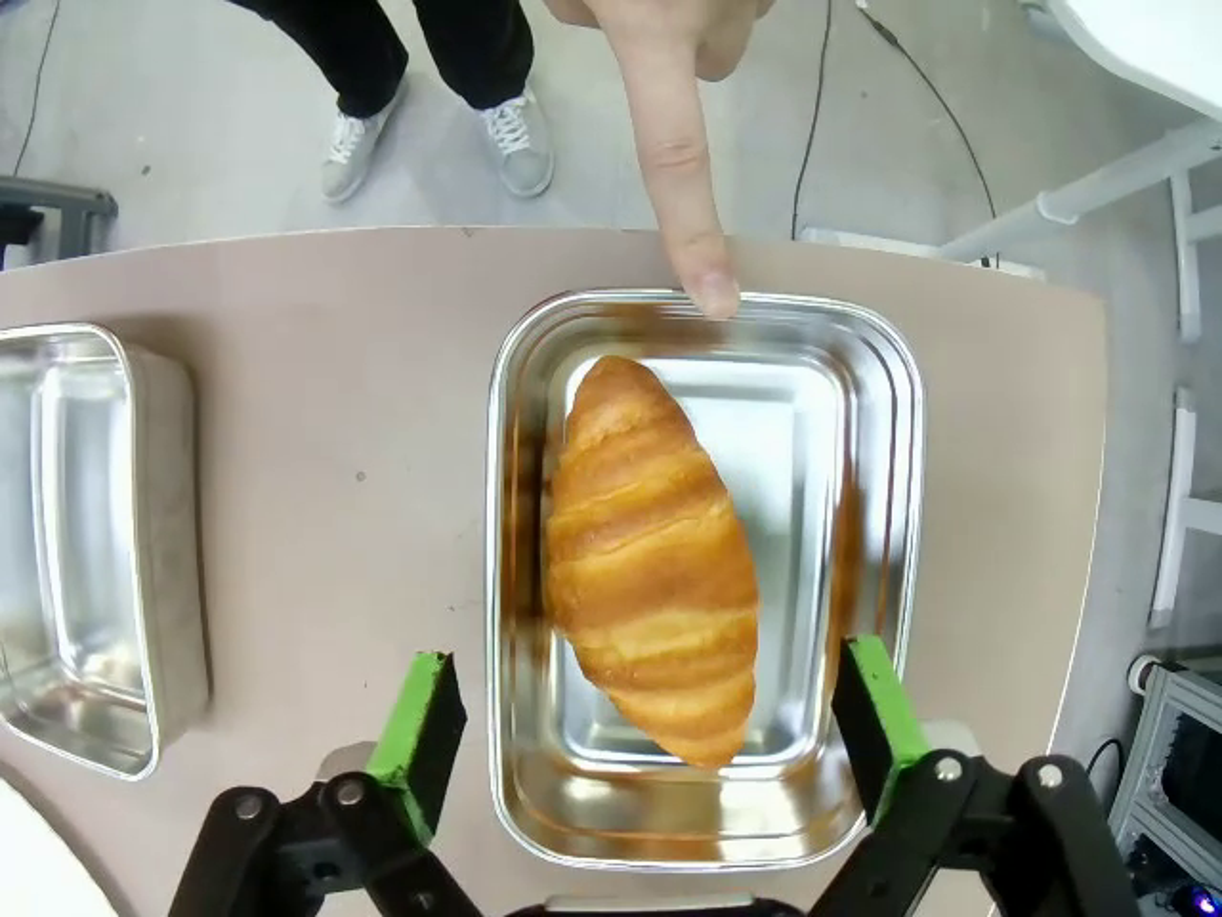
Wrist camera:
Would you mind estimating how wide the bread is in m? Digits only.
0.066
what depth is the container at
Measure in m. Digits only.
0.221
